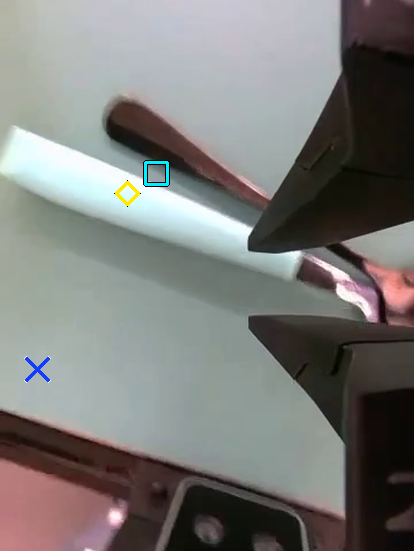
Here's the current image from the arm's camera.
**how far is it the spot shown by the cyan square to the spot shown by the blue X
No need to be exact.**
9 cm

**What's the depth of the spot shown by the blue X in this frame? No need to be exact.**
15 cm

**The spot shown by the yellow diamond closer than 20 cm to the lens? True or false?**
true

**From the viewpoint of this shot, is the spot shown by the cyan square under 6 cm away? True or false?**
false

